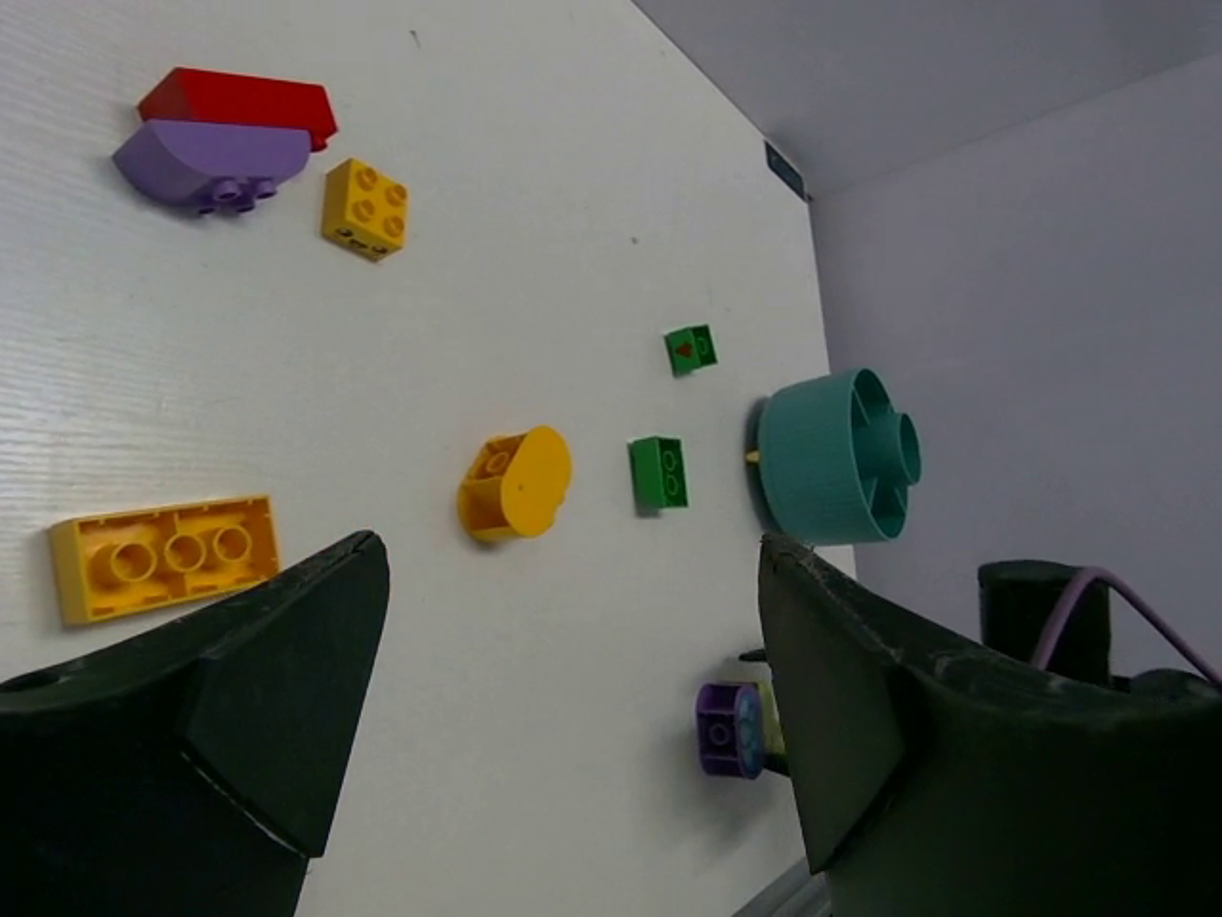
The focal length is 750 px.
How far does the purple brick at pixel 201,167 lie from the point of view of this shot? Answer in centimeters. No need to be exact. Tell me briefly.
Measured from the camera, the purple brick at pixel 201,167 is 26 centimeters away.
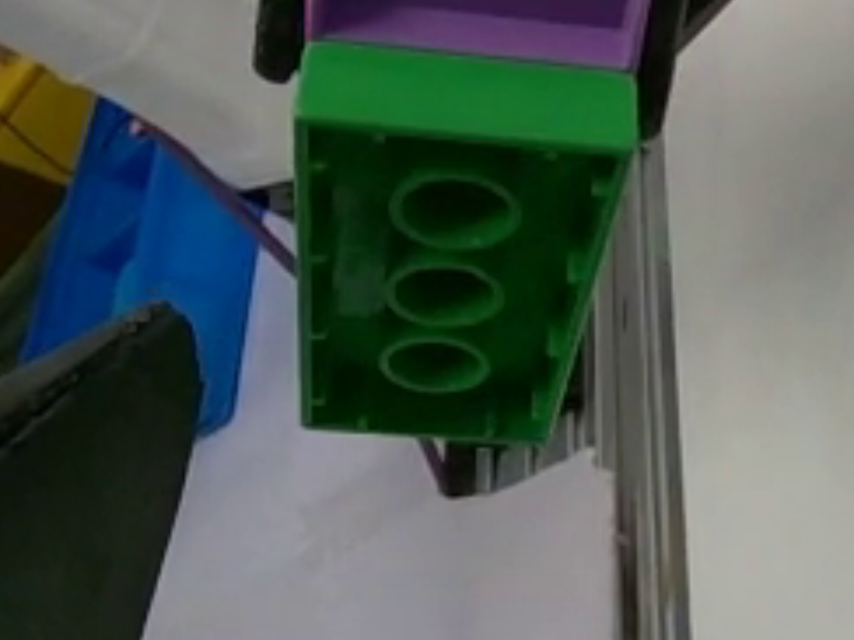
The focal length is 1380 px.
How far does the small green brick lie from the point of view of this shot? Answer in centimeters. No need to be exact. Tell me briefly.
Measured from the camera, the small green brick is 14 centimeters away.
